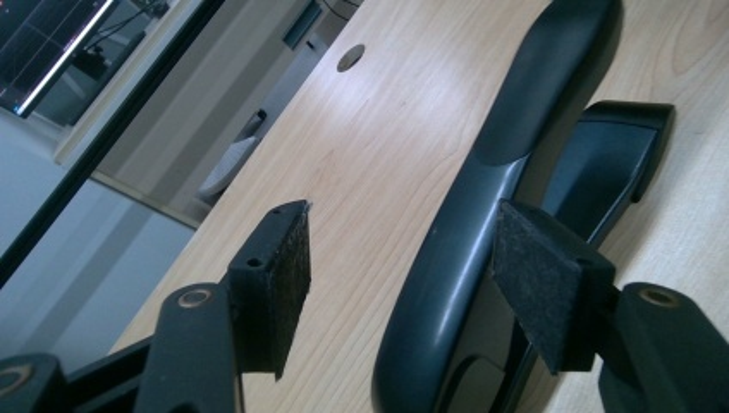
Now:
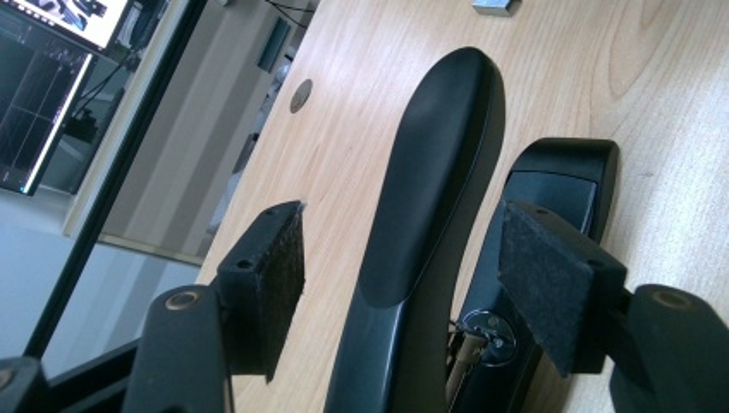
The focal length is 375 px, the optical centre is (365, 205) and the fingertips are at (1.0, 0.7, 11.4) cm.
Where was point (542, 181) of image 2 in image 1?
[606, 128]
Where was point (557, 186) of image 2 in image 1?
[620, 132]
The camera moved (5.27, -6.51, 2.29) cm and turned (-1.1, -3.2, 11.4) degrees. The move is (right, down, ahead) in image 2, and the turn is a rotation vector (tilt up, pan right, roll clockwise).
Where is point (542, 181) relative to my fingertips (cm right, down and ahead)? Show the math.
In image 1: (606, 128)
Lens distortion: small
Corrected for the turn = (606, 128) rotated by (1.1, 3.2, -11.4) degrees = (616, 67)
Shift in y = 67 − 181 = -114 px
Pixels from centre = 67 − 205 = -138 px
Depth = (focal length × move down − pixels from centre × move ahead) / shift = (375 × (-6.51) − (-138) × 2.29) / (-114) = (-2441.25 − (-316.02)) / (-114) = -2125.23 / (-114) = 18.6 cm
Right of the camera = (x − centre x) × depth / focal length = (542 − 365) × 18.6 / 375 = 8.8 cm
Down from the camera = (y − centre y) × depth / focal length = (181 − 205) × 18.6 / 375 = -1.2 cm
From the fingertips = (right, down, depth) − fingertips = (8.8, -1.2, 18.6) − (1.0, 0.7, 11.4) = (7.8, -1.9, 7.2) cm
Between the fingers? no
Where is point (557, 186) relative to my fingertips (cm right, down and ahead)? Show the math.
In image 1: (620, 132)
Lens distortion: small
Corrected for the turn = (620, 132) rotated by (1.1, 3.2, -11.4) degrees = (632, 68)
Shift in y = 68 − 186 = -118 px
Pixels from centre = 68 − 205 = -137 px
Depth = (focal length × move down − pixels from centre × move ahead) / shift = (375 × (-6.51) − (-137) × 2.29) / (-118) = (-2441.25 − (-313.73)) / (-118) = -2127.52 / (-118) = 18.0 cm
Right of the camera = (x − centre x) × depth / focal length = (557 − 365) × 18.0 / 375 = 9.2 cm
Down from the camera = (y − centre y) × depth / focal length = (186 − 205) × 18.0 / 375 = -0.9 cm
From the fingertips = (right, down, depth) − fingertips = (9.2, -0.9, 18.0) − (1.0, 0.7, 11.4) = (8.2, -1.6, 6.6) cm
Between the fingers? no
